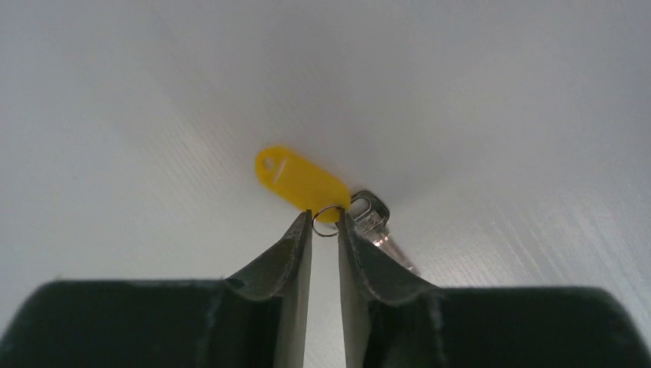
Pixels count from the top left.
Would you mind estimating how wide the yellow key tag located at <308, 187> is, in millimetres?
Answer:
Approximately 22mm
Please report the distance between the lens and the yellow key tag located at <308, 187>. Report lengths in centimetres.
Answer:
Approximately 15cm
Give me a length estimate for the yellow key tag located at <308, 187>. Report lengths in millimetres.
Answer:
Approximately 44mm
